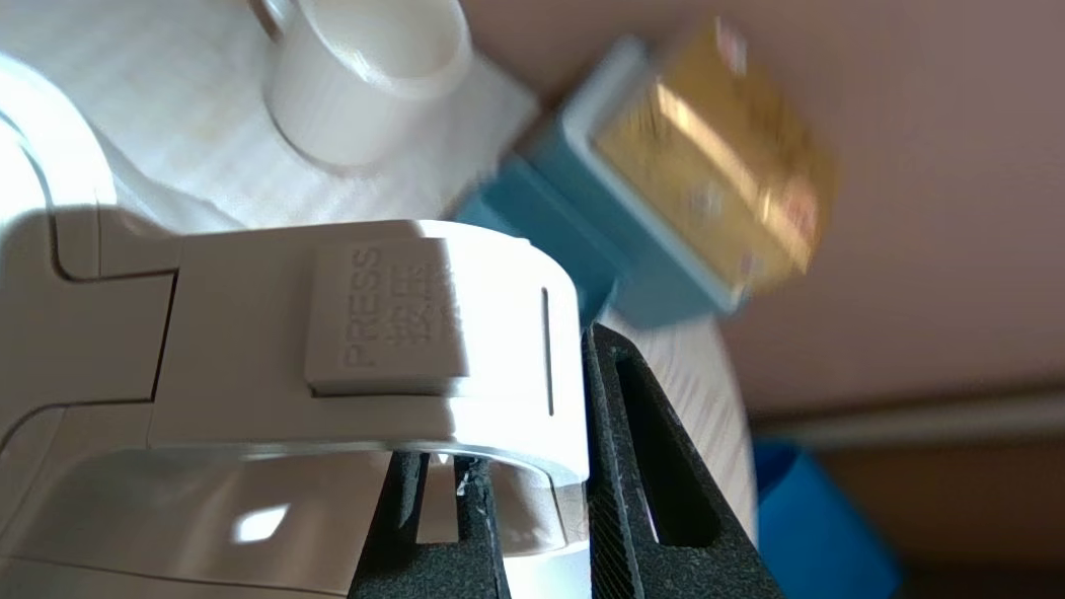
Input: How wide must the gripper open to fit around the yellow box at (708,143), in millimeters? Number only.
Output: 136
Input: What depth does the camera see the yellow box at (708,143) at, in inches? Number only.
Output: 14.1
